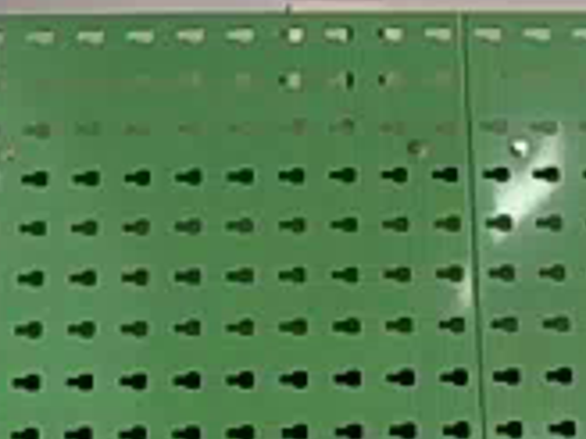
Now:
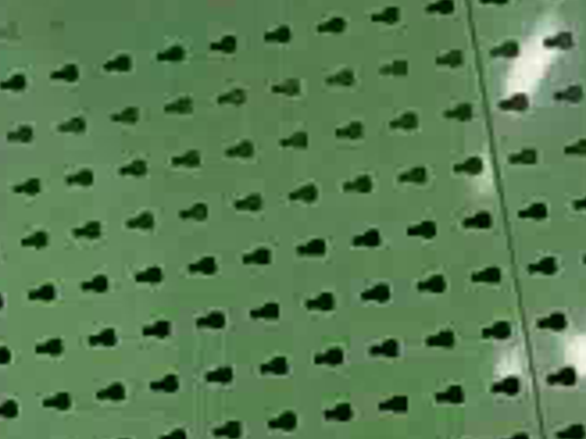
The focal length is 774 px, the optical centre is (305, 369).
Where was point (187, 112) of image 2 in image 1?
[195, 234]
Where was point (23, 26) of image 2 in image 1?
[53, 128]
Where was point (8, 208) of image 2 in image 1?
[9, 296]
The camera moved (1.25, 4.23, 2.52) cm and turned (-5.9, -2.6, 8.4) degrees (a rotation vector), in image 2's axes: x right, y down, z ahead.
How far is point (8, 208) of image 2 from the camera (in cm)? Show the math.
Match in image 1: (9, 296)
Lens distortion: small
With the camera's turn undone = (9, 296) rotated by (5.9, 2.6, -8.4) degrees = (32, 258)
Shift in y = 258 − 208 = 50 px
Pixels from centre = 258 − 369 = -111 px
Depth = (focal length × move down − pixels from centre × move ahead) / shift = (774 × 4.23 − (-111) × 2.52) / 50 = (3274.02 − (-279.72)) / 50 = 3553.74 / 50 = 71.1 cm
